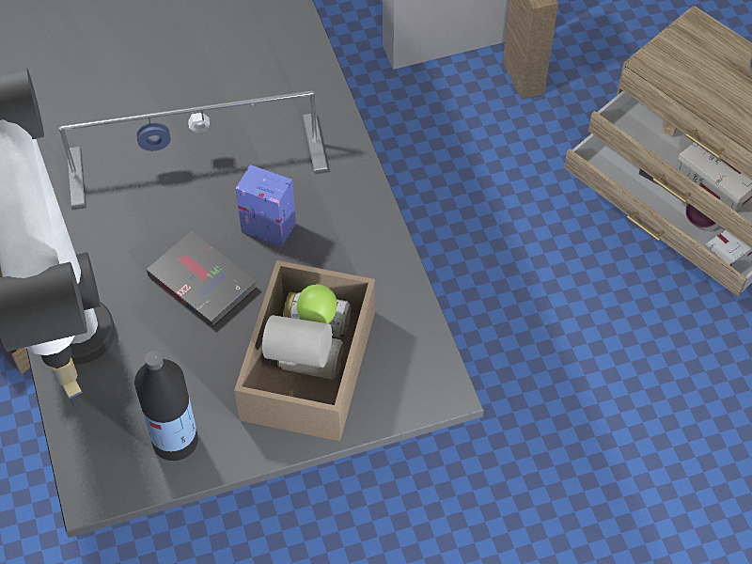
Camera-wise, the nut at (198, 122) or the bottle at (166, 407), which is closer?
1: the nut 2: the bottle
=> 2
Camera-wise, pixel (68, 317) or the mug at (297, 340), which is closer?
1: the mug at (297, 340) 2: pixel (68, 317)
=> 2
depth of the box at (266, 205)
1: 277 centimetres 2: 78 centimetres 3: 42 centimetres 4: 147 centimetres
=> 1
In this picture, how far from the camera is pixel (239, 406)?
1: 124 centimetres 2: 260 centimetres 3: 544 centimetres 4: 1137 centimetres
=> 2
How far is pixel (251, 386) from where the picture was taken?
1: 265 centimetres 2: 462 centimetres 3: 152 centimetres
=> 1
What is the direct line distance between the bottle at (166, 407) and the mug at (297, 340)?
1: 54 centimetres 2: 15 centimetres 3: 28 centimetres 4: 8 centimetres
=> 3
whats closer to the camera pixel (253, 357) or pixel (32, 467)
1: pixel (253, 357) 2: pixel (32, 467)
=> 1
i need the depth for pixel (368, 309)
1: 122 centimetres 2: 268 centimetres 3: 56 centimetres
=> 2
